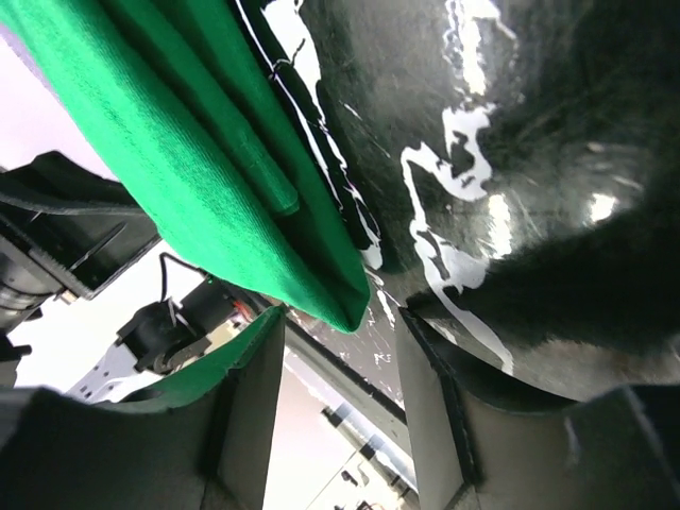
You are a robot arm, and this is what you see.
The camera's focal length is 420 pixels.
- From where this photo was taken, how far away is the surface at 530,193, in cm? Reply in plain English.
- The surface at 530,193 sits 6.9 cm from the camera.
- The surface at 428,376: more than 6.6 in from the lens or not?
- no
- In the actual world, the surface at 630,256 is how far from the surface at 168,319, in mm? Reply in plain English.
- The straight-line distance between the surface at 630,256 and the surface at 168,319 is 560 mm.
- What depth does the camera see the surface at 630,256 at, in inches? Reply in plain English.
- Looking through the camera, the surface at 630,256 is about 2.5 in away.
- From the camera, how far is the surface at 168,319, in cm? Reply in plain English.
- In this image, the depth of the surface at 168,319 is roughly 54.4 cm.
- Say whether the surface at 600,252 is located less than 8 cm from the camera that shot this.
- yes
